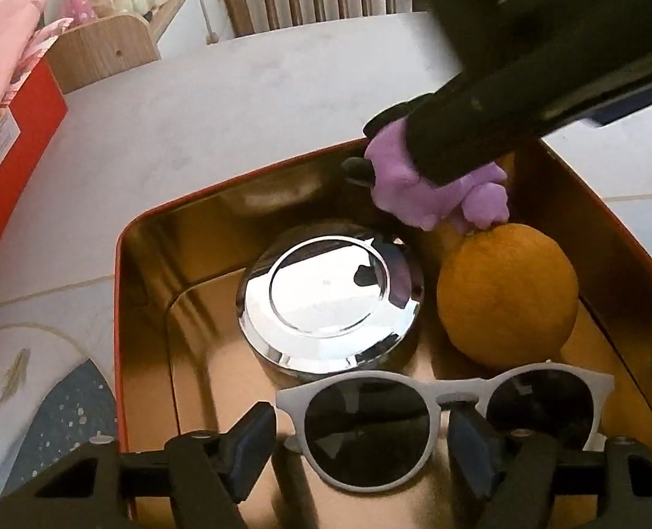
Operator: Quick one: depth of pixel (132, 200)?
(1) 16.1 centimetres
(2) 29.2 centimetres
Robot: 2
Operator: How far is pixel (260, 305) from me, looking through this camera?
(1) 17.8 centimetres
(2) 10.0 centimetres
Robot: 1
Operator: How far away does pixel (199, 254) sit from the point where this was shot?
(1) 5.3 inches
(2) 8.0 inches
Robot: 2
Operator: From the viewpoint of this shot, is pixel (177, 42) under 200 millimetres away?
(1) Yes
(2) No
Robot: 2
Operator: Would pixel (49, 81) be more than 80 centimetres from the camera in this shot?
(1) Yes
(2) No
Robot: 2
